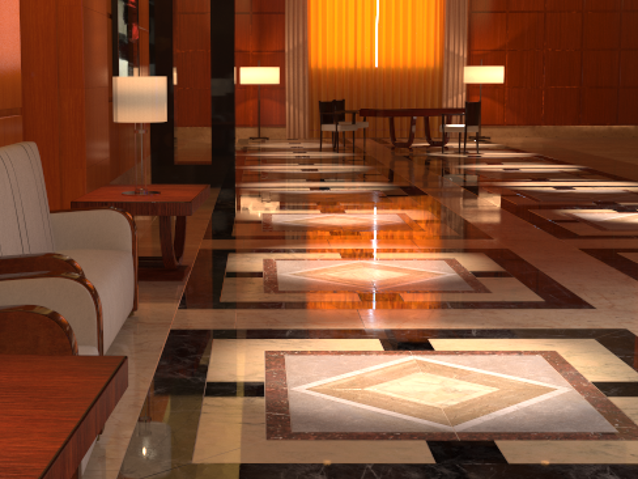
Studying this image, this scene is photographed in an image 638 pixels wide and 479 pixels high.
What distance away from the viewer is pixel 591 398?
15.2 feet

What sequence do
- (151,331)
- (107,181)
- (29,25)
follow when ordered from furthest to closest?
(107,181) > (29,25) > (151,331)

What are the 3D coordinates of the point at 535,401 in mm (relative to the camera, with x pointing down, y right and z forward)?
(630, 841, 4596)

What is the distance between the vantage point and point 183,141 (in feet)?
77.2

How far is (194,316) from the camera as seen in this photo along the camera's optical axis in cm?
615

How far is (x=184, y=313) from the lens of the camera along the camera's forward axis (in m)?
6.22

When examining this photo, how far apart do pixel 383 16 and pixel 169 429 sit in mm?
21341

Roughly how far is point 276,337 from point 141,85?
6.98 feet

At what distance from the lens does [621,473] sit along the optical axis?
3772 mm

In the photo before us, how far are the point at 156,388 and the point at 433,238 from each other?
481 centimetres

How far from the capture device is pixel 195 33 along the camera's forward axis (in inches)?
968

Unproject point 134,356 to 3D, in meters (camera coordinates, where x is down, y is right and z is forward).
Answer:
(0.53, -0.84, 5.24)

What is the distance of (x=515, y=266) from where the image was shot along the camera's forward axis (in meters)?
7.89

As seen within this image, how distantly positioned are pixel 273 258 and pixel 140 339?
2661mm

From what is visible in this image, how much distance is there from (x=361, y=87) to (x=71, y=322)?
69.9 feet

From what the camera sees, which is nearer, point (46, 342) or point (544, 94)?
point (46, 342)

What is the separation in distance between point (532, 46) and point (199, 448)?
72.6ft

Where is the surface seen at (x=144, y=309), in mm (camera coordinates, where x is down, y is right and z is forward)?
(384, -959, 6314)

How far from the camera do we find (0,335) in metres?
3.24

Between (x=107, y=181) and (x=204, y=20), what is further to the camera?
(x=204, y=20)

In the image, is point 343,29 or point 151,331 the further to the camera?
point 343,29

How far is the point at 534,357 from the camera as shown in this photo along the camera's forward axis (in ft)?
17.4

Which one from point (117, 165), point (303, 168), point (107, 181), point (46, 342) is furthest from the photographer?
point (303, 168)
